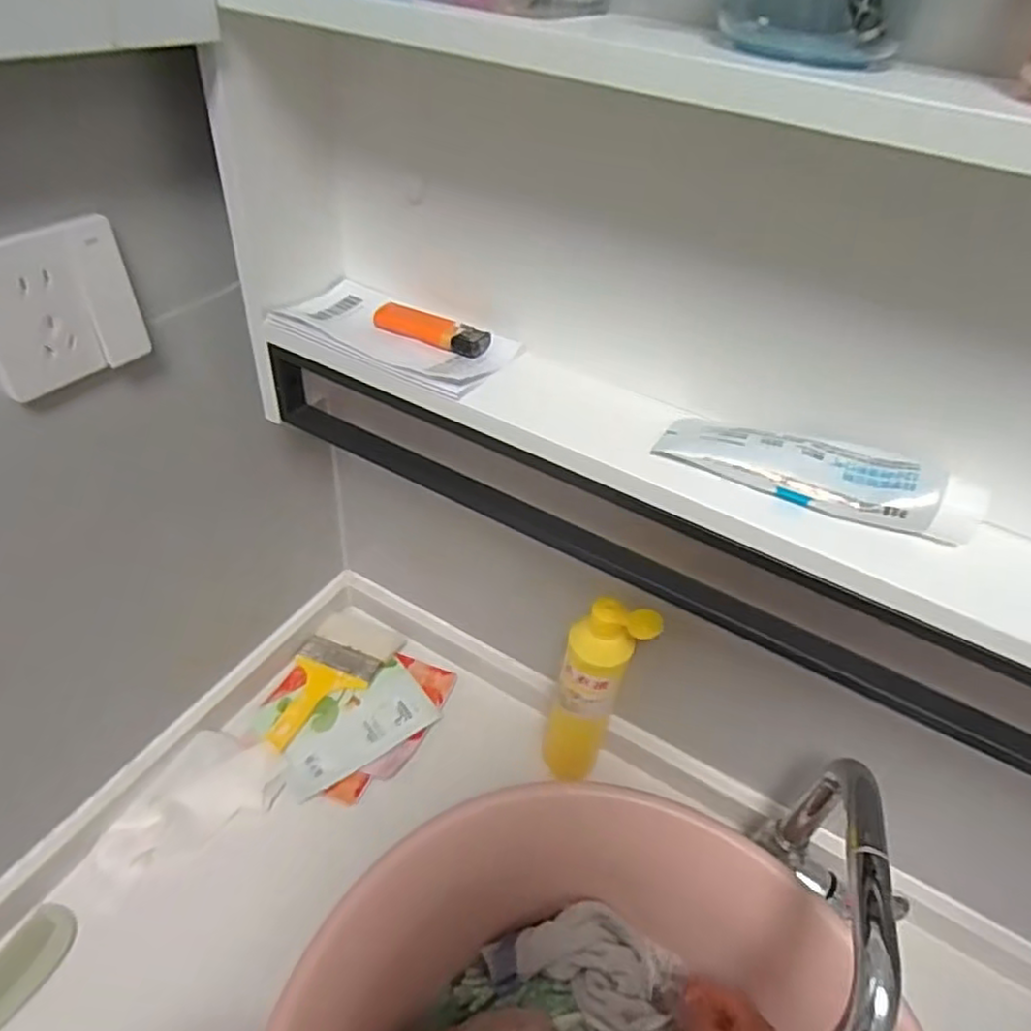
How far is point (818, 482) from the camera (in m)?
0.361
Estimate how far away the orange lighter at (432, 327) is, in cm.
47.4
